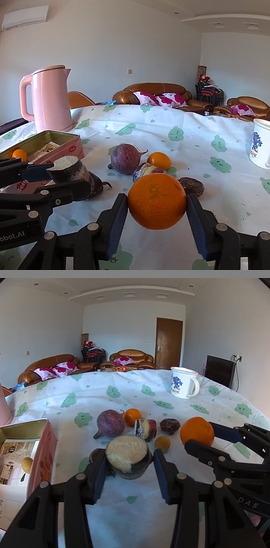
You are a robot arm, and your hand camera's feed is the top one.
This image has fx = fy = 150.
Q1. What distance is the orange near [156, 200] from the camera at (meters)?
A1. 0.103 m

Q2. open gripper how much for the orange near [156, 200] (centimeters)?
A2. 4.3 cm

